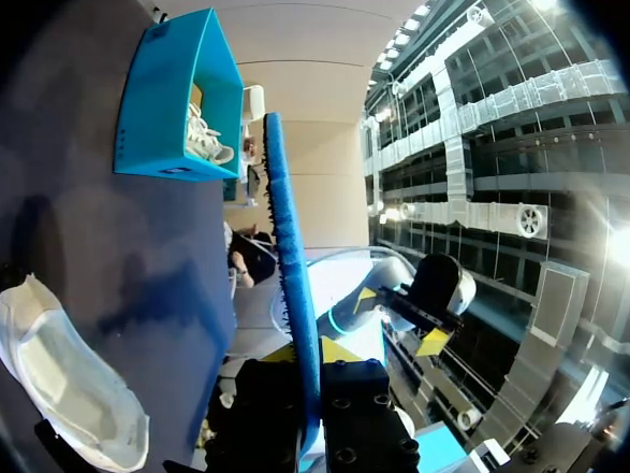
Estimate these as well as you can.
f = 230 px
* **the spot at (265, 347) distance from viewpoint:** 2.11 metres.
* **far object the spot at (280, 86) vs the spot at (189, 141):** The spot at (280, 86).
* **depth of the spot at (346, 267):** 2.08 metres.
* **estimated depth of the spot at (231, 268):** 1.67 metres.
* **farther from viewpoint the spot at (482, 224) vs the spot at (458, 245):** The spot at (458, 245).
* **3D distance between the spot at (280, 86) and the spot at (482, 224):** 4.01 metres.
